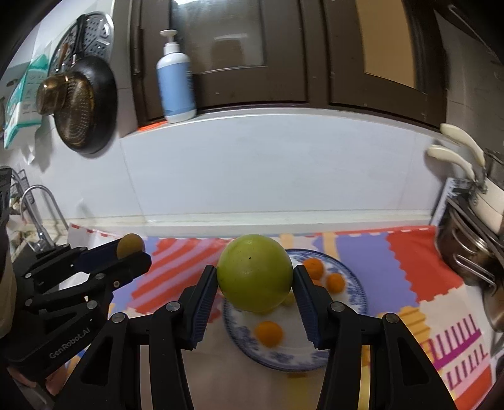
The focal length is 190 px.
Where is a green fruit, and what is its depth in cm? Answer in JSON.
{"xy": [254, 266], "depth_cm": 9.4}
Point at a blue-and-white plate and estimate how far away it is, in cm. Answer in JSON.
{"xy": [296, 353], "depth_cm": 19.9}
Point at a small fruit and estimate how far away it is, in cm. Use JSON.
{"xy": [268, 332], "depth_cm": 21.3}
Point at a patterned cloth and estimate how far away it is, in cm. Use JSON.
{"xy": [399, 269], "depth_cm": 29.0}
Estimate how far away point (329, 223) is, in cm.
36.5
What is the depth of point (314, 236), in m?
0.373
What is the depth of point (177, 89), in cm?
25.5
